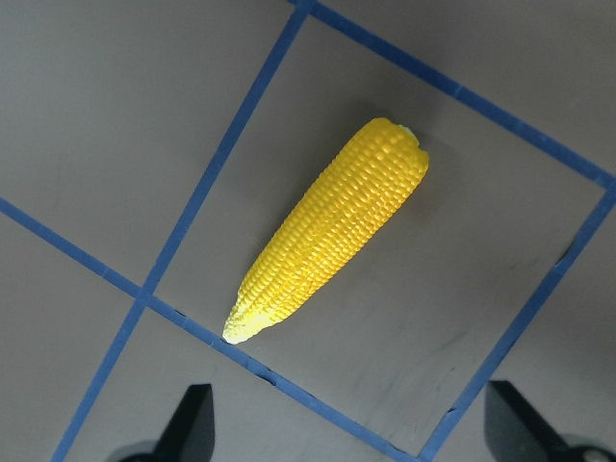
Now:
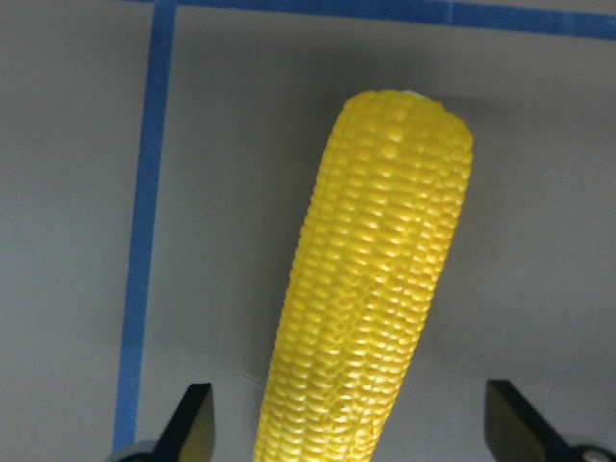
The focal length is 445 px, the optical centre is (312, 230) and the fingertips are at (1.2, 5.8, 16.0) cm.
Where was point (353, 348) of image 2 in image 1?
[319, 241]
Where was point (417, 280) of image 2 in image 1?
[365, 224]
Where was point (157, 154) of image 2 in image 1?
[259, 95]
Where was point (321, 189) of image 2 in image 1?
[340, 158]
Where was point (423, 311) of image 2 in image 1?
[362, 242]
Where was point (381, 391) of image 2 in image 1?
[323, 269]
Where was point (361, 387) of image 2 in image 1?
[315, 262]
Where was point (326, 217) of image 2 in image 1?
[335, 173]
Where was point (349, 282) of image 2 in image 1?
[332, 209]
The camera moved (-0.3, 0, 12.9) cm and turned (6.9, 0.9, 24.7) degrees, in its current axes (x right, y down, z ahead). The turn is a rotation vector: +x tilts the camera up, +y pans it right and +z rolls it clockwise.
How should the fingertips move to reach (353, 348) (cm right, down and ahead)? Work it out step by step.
Same point in image 1: (319, 241)
Lens distortion: small
Without the rotation = (319, 241) rotated by (-6.9, -0.9, -24.7) degrees = (328, 291)
Parallax in y = 291 - 348 = -57 px
Pixels from centre = 291 - 230 = 61 px
Depth = (focal length * move down - pixels from centre * move ahead) / parallax = (445 * 0 - 61 * 12.9) / (-57) = (0 - 786.9) / (-57) = -786.9 / (-57) = 13.8 cm
Right of the camera = (x - centre x) * depth / focal length = (353 - 312) * 13.8 / 445 = 1.3 cm
Down from the camera = (y - centre y) * depth / focal length = (348 - 230) * 13.8 / 445 = 3.7 cm
From the fingertips = (right, down, depth) - fingertips = (1.3, 3.7, 13.8) - (1.2, 5.8, 16.0) = (0.1, -2.1, -2.2) cm
Would the fingertips close on that exact spot? no
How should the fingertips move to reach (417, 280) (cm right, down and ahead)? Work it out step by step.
Same point in image 1: (365, 224)
Lens distortion: small
Without the rotation = (365, 224) rotated by (-6.9, -0.9, -24.7) degrees = (362, 256)
Parallax in x = 362 - 417 = -55 px
Pixels from centre = 362 - 312 = 50 px
Depth = (focal length * move right - pixels from centre * move ahead) / parallax = (445 * (-0.3) - 50 * 12.9) / (-55) = (-133.5 - 645) / (-55) = -778.5 / (-55) = 14.2 cm
Right of the camera = (x - centre x) * depth / focal length = (417 - 312) * 14.2 / 445 = 3.4 cm
Down from the camera = (y - centre y) * depth / focal length = (280 - 230) * 14.2 / 445 = 1.6 cm
From the fingertips = (right, down, depth) - fingertips = (3.4, 1.6, 14.2) - (1.2, 5.8, 16.0) = (2.2, -4.2, -1.8) cm
Would the fingertips close on that exact spot? no
